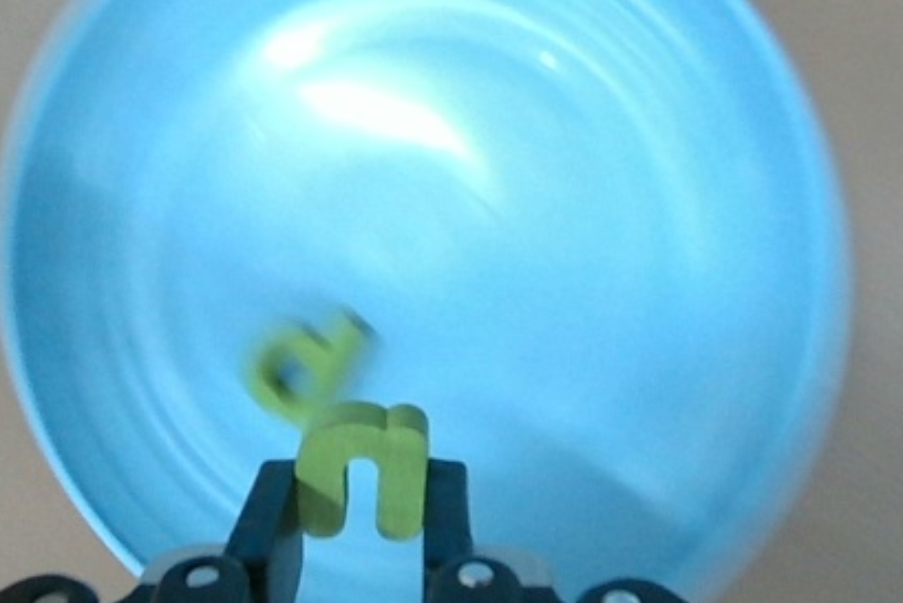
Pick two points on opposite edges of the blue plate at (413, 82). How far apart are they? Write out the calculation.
True span ≈ 20.0 cm
Edge pixels: (1, 185), (845, 236)
Apparent span = √((845 - 1)² + (236 - 185)²) = 846 px
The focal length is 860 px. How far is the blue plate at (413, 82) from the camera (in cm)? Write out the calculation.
Depth = focal length × true span / apparent span = 860 × 20.0 / 846 = 20.3 cm
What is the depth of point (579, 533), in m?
0.21
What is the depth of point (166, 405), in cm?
22.6
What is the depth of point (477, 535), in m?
0.21
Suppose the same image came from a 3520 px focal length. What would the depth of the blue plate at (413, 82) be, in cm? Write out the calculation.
Depth = focal length × true span / apparent span = 3520 × 20.0 / 846 = 83.2 cm
